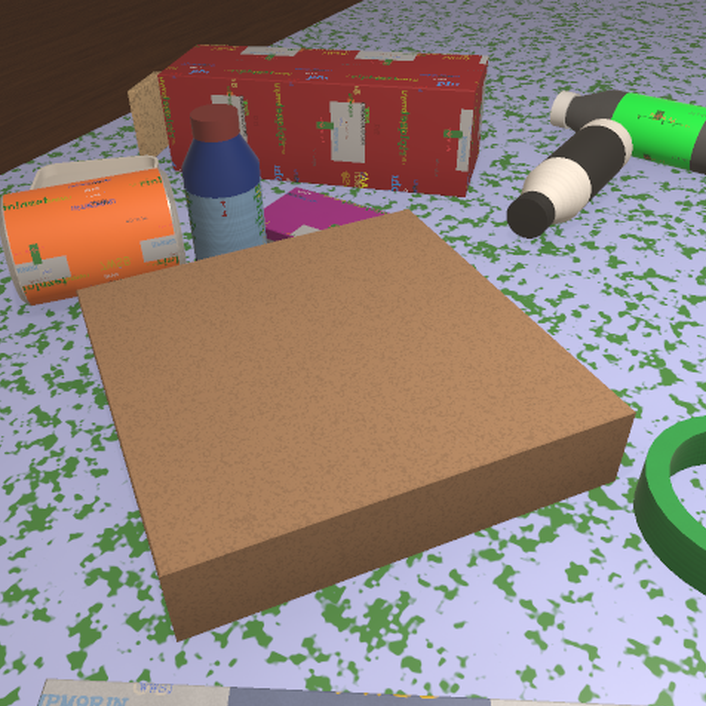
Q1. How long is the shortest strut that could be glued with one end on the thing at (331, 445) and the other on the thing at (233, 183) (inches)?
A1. 1.2 inches

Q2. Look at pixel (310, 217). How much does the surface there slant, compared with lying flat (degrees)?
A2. 0 degrees

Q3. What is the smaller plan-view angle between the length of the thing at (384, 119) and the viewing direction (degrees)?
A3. 75 degrees

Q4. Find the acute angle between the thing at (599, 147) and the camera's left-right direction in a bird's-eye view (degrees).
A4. 55 degrees

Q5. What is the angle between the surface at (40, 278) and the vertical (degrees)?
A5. 4 degrees

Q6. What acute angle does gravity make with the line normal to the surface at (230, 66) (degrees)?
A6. 0 degrees

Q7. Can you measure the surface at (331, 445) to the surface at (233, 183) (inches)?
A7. 8.3 inches

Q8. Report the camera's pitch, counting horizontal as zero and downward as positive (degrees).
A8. 39 degrees

